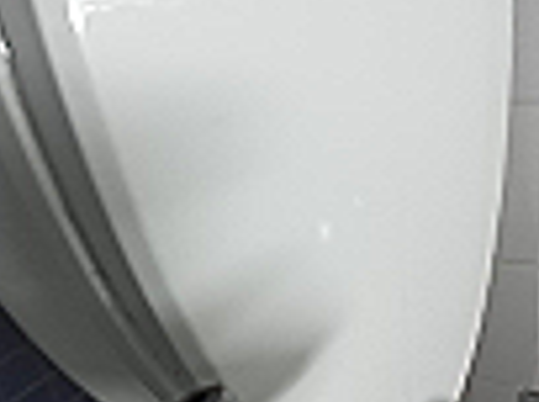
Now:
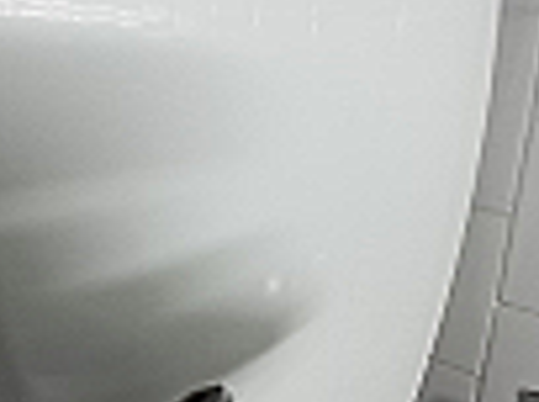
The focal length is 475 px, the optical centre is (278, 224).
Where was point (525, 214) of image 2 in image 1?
out of view
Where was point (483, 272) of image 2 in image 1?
[533, 164]
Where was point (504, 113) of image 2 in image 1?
out of view
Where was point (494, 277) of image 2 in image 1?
out of view
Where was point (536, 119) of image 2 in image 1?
out of view
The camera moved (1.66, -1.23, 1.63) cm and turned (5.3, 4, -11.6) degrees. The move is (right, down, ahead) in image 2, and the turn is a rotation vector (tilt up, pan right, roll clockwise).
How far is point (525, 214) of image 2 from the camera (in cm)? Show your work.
Same point in image 1: out of view, so can't triangulate
Depth ≈ 39.4 cm
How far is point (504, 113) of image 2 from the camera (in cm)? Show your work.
Same point in image 1: out of view, so can't triangulate
Depth ≈ 39.2 cm
